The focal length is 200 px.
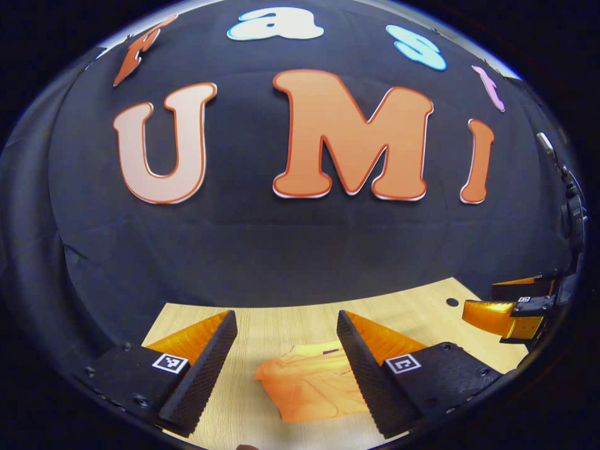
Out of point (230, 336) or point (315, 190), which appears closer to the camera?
point (230, 336)

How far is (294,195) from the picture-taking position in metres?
0.42

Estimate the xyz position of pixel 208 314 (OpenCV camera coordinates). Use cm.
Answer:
(-27.6, 30.9, 50.8)

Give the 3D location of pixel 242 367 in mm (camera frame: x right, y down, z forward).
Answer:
(-124, 372, 333)

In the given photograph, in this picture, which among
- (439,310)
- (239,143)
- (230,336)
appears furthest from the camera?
(439,310)

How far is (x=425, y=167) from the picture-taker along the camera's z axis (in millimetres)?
422

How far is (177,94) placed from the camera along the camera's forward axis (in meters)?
0.29

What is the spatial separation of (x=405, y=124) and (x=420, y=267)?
50.3 centimetres

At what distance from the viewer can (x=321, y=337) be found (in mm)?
444

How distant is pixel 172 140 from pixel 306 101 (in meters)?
0.30

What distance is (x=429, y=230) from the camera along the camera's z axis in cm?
51.4

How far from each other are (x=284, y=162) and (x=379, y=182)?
0.713 ft

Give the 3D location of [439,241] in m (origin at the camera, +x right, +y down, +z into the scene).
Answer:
(0.458, 0.058, 0.540)

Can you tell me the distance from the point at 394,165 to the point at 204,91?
0.46 meters

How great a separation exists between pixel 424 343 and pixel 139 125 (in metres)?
0.96

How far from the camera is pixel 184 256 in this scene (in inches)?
17.26

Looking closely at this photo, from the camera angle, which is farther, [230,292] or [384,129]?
[230,292]

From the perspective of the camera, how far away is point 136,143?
1.055 ft

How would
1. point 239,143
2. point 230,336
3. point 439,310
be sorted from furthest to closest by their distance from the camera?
point 439,310 → point 239,143 → point 230,336

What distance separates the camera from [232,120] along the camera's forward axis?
34.0cm

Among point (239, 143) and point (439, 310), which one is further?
point (439, 310)

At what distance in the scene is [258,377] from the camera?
12.10 inches

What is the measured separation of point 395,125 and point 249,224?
1.385 feet
